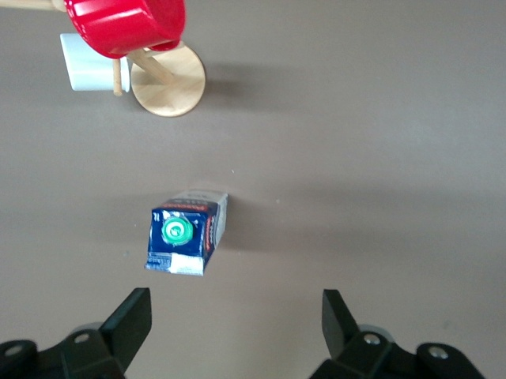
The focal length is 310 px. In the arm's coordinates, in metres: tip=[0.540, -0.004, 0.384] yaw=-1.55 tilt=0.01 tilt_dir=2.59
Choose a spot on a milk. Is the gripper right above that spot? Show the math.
Milk: at (186, 237)
Spot straight below the gripper: (251, 205)
Offset right in the image ≈ -0.072 m
Offset up in the image ≈ -0.009 m
Image right, in the arm's axes = (cos(yaw), sin(yaw)) = (cos(-1.55), sin(-1.55)) = (0.021, -1.000)
Image up, in the arm's axes = (-sin(yaw), cos(yaw)) = (1.000, 0.021)
Move = offset right × image right + offset up × image up = -0.072 × (0.021, -1.000) + (-0.009) × (1.000, 0.021) = (-0.011, 0.072) m
New position = tip + move = (0.540, -0.004) + (-0.011, 0.072) = (0.529, 0.068) m
Length of the move = √((-0.011)² + 0.072²) = 0.073 m
Lined up (within 0.02 m)? 0.073 ≥ 0.02, so no
